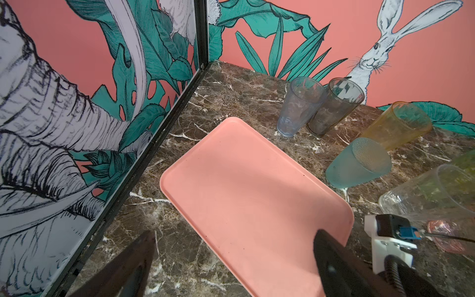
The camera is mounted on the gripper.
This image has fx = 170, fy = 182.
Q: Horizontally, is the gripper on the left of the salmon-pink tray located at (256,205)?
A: Yes.
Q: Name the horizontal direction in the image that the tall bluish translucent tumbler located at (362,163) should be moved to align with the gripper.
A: left
